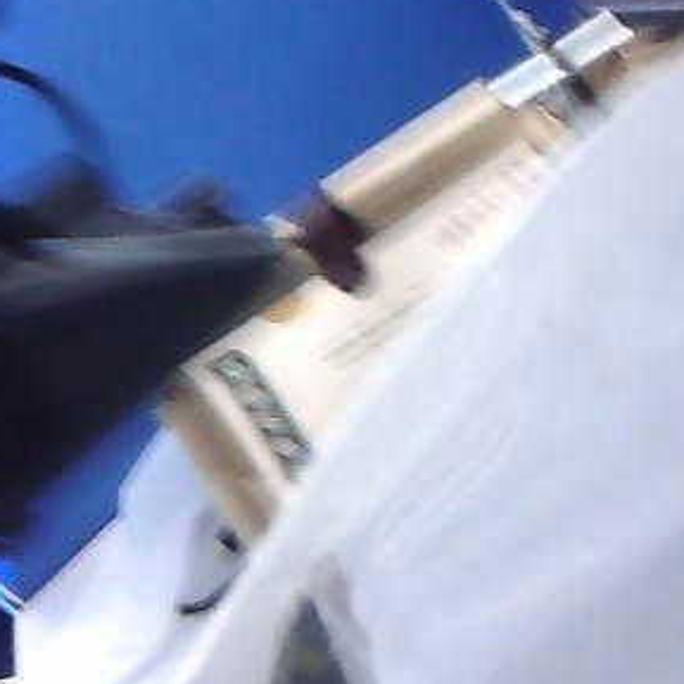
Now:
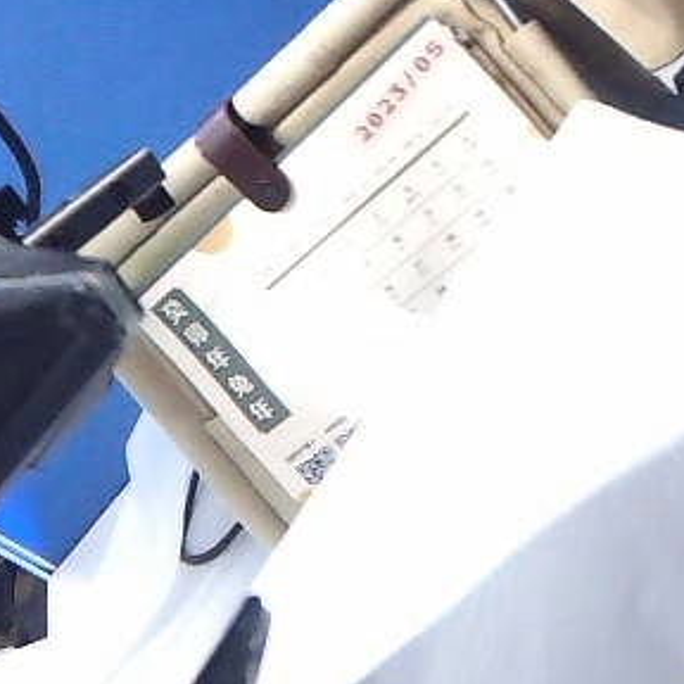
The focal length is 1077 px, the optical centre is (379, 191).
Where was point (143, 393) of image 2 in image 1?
[185, 438]
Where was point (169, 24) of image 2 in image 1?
[219, 92]
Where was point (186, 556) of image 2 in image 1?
[180, 607]
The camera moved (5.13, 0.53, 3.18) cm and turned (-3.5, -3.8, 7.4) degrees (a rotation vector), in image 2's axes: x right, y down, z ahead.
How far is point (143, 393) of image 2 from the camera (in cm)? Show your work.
In image 1: (185, 438)
Lens distortion: small
Without the rotation = (185, 438) rotated by (3.5, 3.8, -7.4) degrees = (288, 386)
Disparity in x = 288 − 143 = 145 px
Pixels from centre = 288 − 379 = -91 px
Depth = (focal length × move right − pixels from centre × move ahead) / disparity = (1077 × 5.13 − (-91) × 3.18) / 145 = (5525.01 − (-289.38)) / 145 = 5814.39 / 145 = 40.1 cm
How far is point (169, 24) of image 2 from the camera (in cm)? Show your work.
In image 1: (219, 92)
Lens distortion: small
Without the rotation = (219, 92) rotated by (3.5, 3.8, -7.4) degrees = (275, 43)
Disparity in x = 275 − 169 = 106 px
Pixels from centre = 275 − 379 = -104 px
Depth = (focal length × move right − pixels from centre × move ahead) / disparity = (1077 × 5.13 − (-104) × 3.18) / 106 = (5525.01 − (-330.72)) / 106 = 5855.73 / 106 = 55.2 cm
